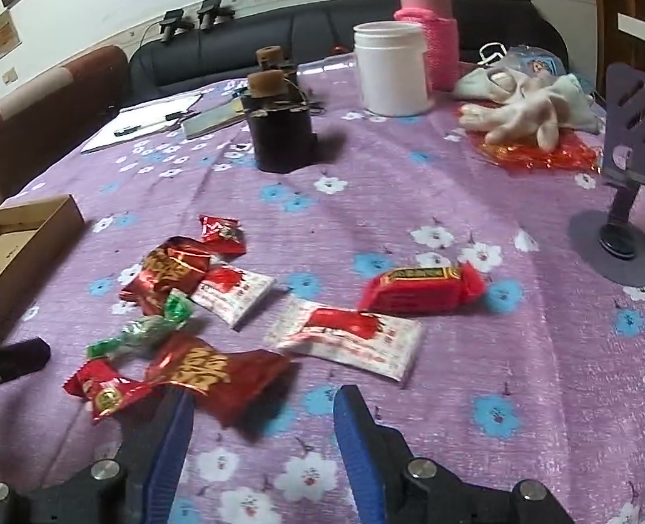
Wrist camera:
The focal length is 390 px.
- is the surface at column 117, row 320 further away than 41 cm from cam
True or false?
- False.
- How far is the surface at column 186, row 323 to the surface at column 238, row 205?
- The segment joining the surface at column 186, row 323 and the surface at column 238, row 205 has a length of 13 cm.
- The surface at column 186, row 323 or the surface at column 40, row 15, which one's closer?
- Measured from the camera, the closer of the surface at column 40, row 15 and the surface at column 186, row 323 is the surface at column 186, row 323.
